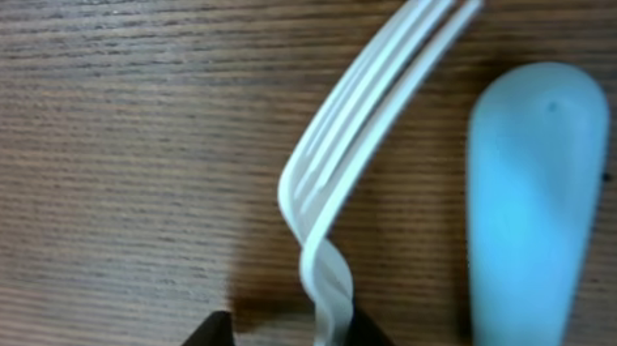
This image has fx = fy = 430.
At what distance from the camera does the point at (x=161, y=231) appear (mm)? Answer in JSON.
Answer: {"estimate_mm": 95}
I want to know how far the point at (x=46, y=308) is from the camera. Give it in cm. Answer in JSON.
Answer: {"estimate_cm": 10.5}
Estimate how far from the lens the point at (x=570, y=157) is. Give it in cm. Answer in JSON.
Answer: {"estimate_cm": 7.5}
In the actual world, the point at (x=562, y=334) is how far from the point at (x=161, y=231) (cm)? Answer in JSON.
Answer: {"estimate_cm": 9.2}
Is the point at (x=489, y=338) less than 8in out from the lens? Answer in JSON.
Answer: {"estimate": true}
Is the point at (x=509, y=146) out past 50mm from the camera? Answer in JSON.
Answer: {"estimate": true}
